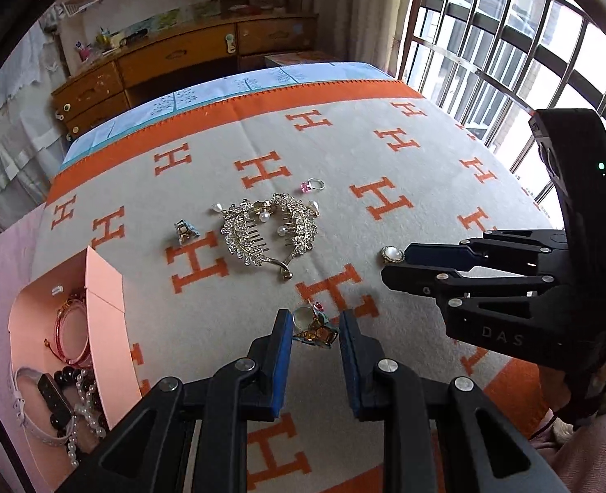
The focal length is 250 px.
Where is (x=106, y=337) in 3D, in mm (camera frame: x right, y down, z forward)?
(-130, 58, 120)

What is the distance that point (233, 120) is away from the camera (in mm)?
292

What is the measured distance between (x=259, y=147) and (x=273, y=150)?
0.017m

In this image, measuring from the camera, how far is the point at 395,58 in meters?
0.570

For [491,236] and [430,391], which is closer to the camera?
[430,391]

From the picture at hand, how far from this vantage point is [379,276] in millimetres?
182

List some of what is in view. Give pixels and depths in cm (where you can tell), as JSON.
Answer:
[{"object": "open pink cardboard box", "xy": [108, 325], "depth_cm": 12.9}, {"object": "white strap", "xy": [21, 411]}, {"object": "pink square stone", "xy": [313, 185], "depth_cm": 22.9}, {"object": "red bangle", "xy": [73, 337]}]

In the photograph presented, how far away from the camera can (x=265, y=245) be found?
0.184m

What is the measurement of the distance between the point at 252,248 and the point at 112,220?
0.541 ft

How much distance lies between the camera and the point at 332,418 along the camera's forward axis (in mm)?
131

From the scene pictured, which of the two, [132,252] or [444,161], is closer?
[132,252]

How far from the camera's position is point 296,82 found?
367 millimetres

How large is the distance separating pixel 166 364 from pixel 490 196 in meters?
0.364

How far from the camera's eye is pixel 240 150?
25.7 centimetres

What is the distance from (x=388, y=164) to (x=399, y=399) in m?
0.244

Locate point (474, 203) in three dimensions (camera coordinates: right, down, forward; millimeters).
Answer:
(188, -48, 229)

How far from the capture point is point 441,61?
0.606 metres

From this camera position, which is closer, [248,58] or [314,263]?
[314,263]
